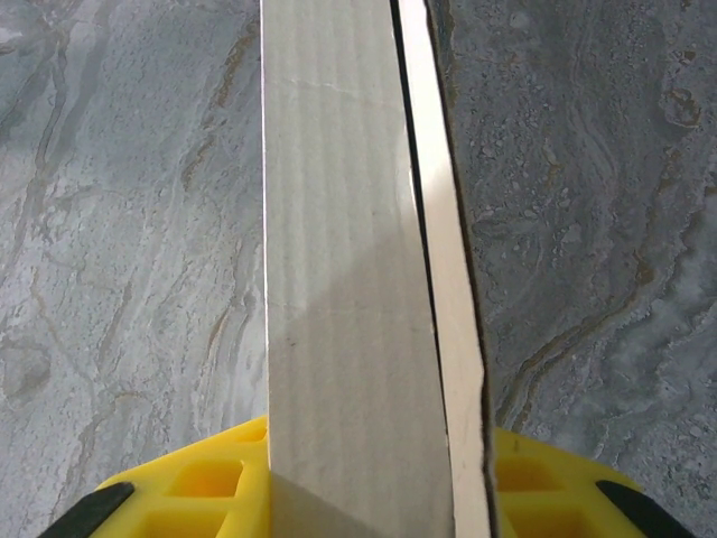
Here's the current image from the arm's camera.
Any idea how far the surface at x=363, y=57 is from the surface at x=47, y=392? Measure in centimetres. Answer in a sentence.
distance from the surface at x=363, y=57 to the surface at x=47, y=392 is roughly 23.7cm
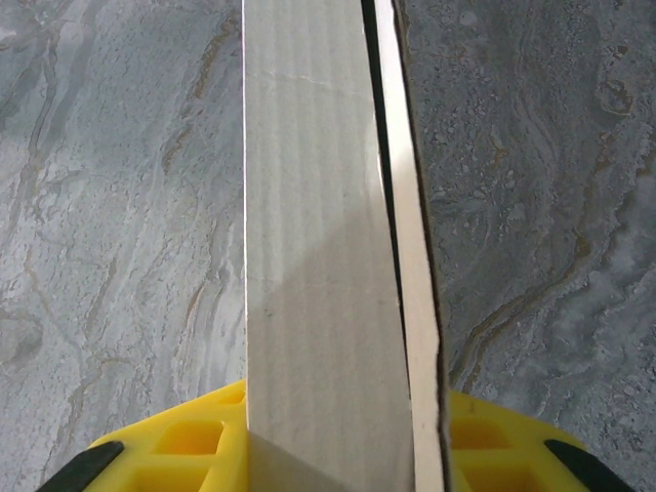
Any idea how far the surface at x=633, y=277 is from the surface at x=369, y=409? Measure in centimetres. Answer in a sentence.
distance from the surface at x=633, y=277 to the surface at x=369, y=409 is roughly 18.3cm
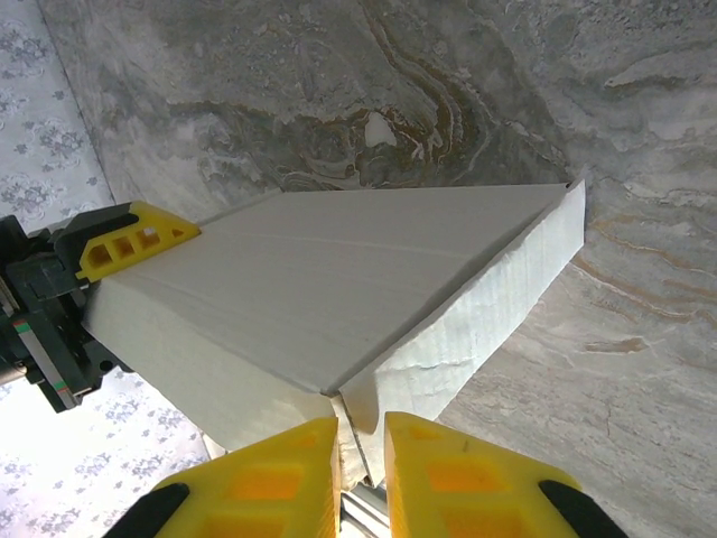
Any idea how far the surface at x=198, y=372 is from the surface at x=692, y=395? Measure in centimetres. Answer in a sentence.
distance from the surface at x=198, y=372 to the surface at x=692, y=395 is roughly 18.0cm
